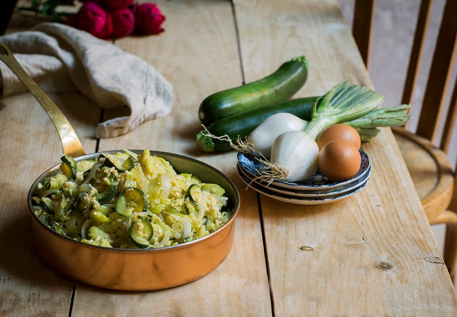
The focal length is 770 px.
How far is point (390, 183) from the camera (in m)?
1.06
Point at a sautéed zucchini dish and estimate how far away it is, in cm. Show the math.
Position in the image: (129, 201)
Edges: (33, 196), (232, 210)
Span in pixels = √((232 - 33)² + (210 - 196)²) = 199 px
Physical span ≈ 22.6 cm
Distance from the camera = focal length × physical span / span in pixels = 770 × 22.6 / 199 = 87.4 cm
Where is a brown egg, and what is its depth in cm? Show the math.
Position in the image: (338, 135)
Edges: (317, 137), (358, 134)
Span in pixels = √((358 - 317)² + (137 - 134)²) = 41 px
Physical span ≈ 5.4 cm
Distance from the camera = focal length × physical span / span in pixels = 770 × 5.4 / 41 = 101.4 cm
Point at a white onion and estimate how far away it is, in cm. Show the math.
Position in the image: (272, 132)
Edges: (251, 146), (296, 116)
Span in pixels = √((296 - 251)² + (146 - 116)²) = 54 px
Physical span ≈ 7.3 cm
Distance from the camera = focal length × physical span / span in pixels = 770 × 7.3 / 54 = 104.1 cm
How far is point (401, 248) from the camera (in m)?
0.94
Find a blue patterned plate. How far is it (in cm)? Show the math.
Position in the image: (309, 193)
Edges: (238, 172), (367, 181)
Span in pixels = √((367 - 238)² + (181 - 172)²) = 129 px
Physical span ≈ 16.2 cm
Distance from the camera = focal length × physical span / span in pixels = 770 × 16.2 / 129 = 96.7 cm
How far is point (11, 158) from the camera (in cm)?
108.5
